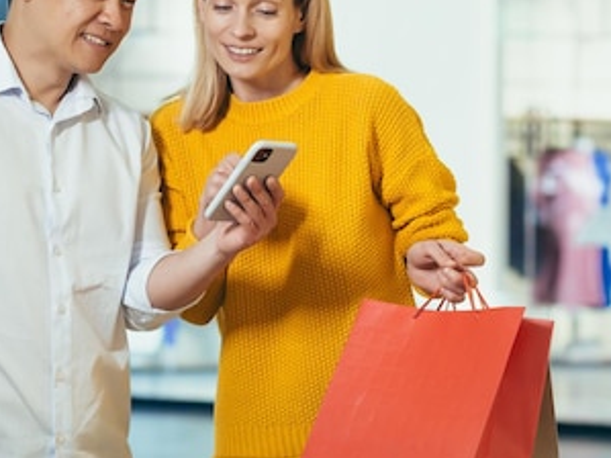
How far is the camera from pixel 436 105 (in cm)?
622

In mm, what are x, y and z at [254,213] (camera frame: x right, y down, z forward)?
(-66, -20, 2368)

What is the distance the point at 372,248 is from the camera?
2.65 meters

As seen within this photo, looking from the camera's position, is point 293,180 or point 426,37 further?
point 426,37

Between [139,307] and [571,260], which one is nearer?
[139,307]

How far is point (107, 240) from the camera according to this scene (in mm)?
2482

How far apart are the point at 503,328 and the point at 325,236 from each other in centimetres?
35

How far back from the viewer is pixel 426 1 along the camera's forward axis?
612cm

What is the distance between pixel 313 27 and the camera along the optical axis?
2.66 metres

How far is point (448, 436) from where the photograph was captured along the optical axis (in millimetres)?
2351

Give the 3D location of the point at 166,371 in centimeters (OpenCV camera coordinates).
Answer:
(-92, 94, 1208)

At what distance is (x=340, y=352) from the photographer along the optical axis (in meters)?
2.66

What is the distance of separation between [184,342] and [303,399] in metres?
9.52

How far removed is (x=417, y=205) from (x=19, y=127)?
1.91ft

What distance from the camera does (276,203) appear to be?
7.84 ft

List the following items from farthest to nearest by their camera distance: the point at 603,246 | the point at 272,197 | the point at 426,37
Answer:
the point at 603,246 → the point at 426,37 → the point at 272,197

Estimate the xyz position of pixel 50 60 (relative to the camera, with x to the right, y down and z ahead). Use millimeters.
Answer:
(-345, -227, 2457)

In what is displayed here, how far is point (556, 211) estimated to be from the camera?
11.1 m

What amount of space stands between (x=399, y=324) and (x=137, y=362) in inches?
386

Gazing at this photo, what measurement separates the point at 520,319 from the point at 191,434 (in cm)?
836

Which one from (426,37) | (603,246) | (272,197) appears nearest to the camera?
(272,197)

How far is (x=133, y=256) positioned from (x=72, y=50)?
1.02 feet

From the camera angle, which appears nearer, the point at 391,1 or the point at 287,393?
the point at 287,393
